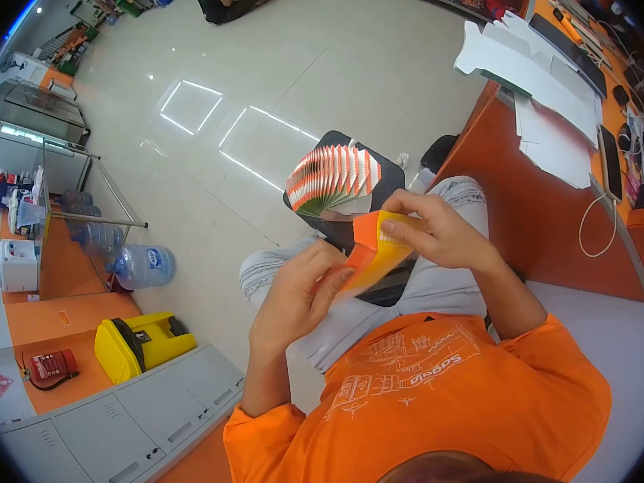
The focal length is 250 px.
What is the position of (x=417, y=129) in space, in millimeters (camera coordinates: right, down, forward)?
(591, -695, 1334)

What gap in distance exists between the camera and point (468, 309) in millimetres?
444

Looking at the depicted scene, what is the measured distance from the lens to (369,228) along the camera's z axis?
274 mm

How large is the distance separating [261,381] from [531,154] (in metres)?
0.509

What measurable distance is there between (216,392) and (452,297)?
1067mm

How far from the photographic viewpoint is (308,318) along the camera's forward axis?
0.847 feet

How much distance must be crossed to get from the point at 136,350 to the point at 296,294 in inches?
45.05

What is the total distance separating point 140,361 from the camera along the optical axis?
0.817 m

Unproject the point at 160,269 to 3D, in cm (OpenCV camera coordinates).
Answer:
(-95.0, 16.4, 121.8)

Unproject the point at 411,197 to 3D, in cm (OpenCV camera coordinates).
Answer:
(9.6, -4.7, 25.2)

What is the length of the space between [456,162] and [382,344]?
50.7 cm

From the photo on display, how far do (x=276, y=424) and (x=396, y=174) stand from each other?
2.159 feet

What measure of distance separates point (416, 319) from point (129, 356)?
117.8 cm

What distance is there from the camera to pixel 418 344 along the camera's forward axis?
37.4 centimetres

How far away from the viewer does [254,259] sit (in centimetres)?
58.5

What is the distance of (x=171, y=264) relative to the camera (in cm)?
133.1

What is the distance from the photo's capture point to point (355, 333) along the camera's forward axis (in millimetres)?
527

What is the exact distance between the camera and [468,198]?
0.488 meters
